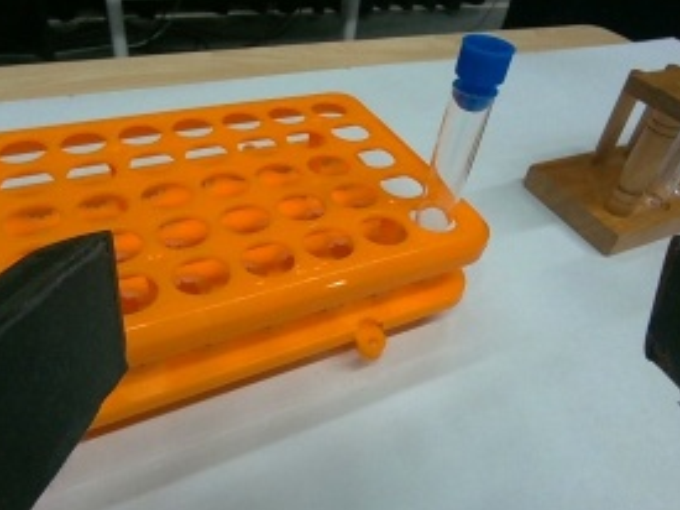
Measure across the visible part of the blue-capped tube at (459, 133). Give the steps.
True size ≈ 7.0 cm
Endpoints: (428, 228), (491, 38)
Apparent size = √((491 − 428)² + (228 − 38)²) = 200 px
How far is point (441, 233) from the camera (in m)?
0.199
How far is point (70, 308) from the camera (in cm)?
7.2
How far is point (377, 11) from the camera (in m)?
2.385
